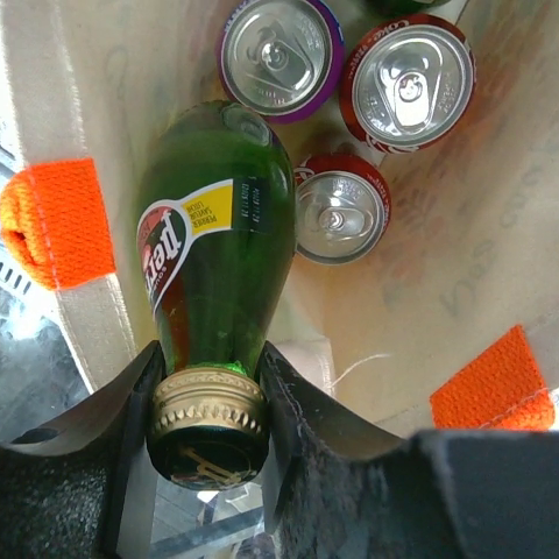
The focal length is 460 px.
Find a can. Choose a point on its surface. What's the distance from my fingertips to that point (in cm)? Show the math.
Where the fingertips would meet: pixel (210, 341), depth ~ 14.9 cm
Can: pixel (280, 47), depth ~ 22.1 cm
Forward = object depth - fingertip depth = 22.1 - 14.9 = 7.2 cm
Right of the fingertips ~ 3.4 cm
Down from the fingertips ~ -13.5 cm
Total distance = sqrt(forward**2 + right**2 + down**2) = sqrt(7.2**2 + 3.4**2 + (-13.5)**2) = 15.7 cm
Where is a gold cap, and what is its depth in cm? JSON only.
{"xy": [210, 430], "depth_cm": 9.5}
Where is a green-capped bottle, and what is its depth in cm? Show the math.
Location: (214, 232)
Edges: (149, 295), (278, 295)
Span in the image = 278 - 149 = 129 px
True span ~ 3.9 cm
Distance from the camera = focal length * true span / span in the image = 460 * 3.9 / 129 = 13.9 cm
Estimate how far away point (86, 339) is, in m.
0.16
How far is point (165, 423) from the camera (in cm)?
10.0
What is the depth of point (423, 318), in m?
0.21
